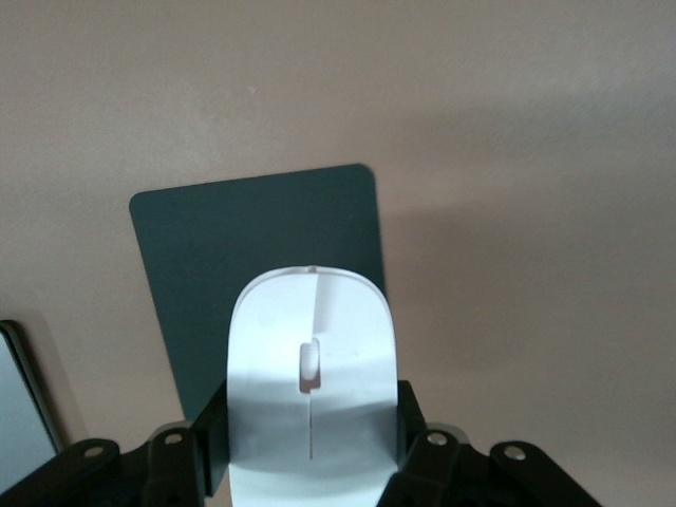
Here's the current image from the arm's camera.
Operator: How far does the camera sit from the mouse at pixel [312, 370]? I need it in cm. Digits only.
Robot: 13.0
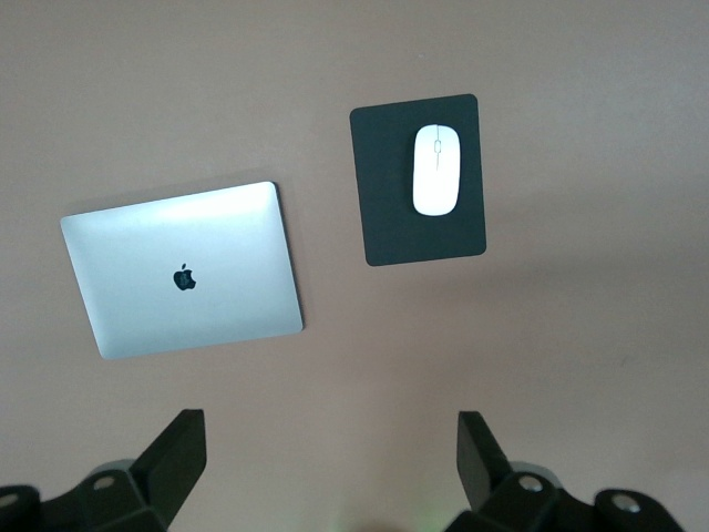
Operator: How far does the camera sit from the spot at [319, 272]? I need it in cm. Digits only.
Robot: 59.8
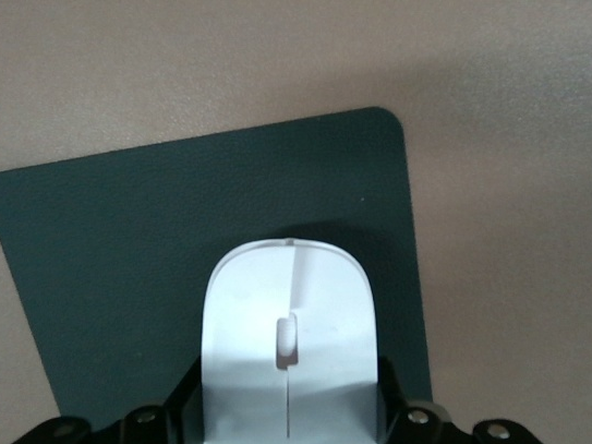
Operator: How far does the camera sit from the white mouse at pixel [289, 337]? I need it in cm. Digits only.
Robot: 13.0
